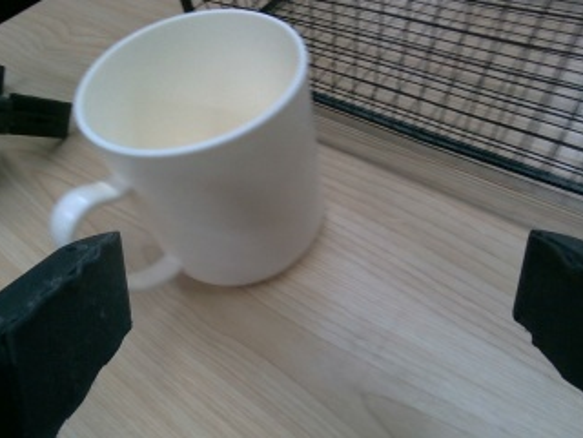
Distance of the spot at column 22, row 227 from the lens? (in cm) Approximately 22.6 centimeters.
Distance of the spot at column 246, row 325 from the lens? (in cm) Approximately 17.6 centimeters.
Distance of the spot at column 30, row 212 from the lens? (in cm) Approximately 23.2 centimeters.
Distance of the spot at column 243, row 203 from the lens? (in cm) Approximately 14.0 centimeters.
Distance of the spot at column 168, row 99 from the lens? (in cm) Approximately 17.4 centimeters.
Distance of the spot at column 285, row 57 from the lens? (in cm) Approximately 15.3 centimeters.
